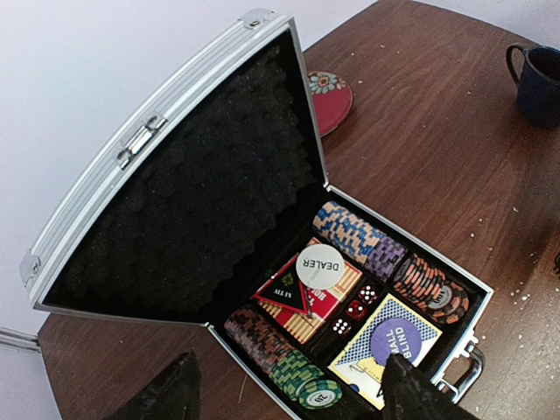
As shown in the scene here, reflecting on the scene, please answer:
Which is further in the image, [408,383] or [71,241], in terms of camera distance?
[71,241]

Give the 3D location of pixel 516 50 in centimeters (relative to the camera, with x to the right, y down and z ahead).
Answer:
(41.2, -30.3, 35.8)

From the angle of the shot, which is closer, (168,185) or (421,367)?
(168,185)

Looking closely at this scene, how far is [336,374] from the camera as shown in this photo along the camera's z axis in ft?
0.791

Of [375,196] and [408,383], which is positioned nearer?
[408,383]

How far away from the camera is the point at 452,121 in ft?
1.126

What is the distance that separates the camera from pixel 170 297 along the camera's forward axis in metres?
0.232

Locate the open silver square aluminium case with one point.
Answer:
(202, 193)

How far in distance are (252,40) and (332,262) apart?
21.2 centimetres

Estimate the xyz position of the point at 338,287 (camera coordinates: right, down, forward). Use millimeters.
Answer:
(49, 66, 278)

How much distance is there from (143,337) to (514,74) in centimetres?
64.8

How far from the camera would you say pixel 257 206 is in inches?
10.13

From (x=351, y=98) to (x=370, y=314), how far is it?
0.948 feet

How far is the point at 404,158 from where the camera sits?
0.343 metres

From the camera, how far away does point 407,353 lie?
22.6cm

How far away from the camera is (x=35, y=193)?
1.109 ft

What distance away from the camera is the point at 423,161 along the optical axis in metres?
0.333

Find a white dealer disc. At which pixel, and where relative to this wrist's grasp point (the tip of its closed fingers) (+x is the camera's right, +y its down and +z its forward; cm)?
(321,267), offset (3.2, -0.6, 18.9)

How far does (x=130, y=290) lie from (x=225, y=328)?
12.3 centimetres
